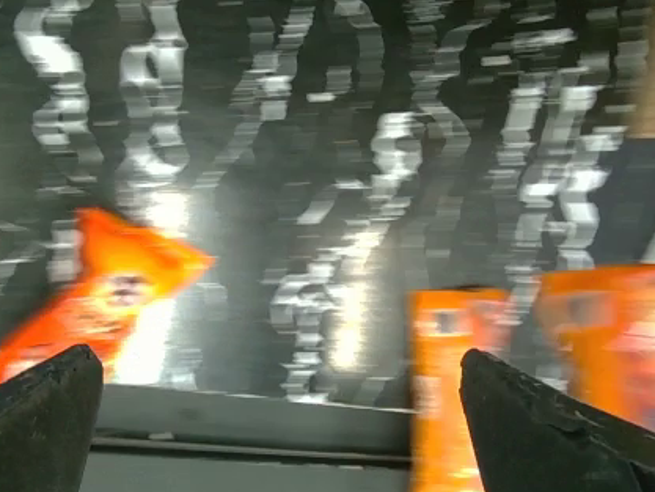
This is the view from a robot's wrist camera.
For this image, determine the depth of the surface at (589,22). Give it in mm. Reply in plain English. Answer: The camera sees the surface at (589,22) at a depth of 479 mm.
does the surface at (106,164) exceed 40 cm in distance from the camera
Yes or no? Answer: no
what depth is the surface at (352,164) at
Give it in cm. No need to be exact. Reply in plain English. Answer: Relative to the camera, the surface at (352,164) sits at a depth of 41 cm.
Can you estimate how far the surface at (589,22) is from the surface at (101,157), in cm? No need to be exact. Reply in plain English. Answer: The direct distance between the surface at (101,157) and the surface at (589,22) works out to 37 cm.
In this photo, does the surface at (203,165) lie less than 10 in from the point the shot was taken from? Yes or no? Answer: no
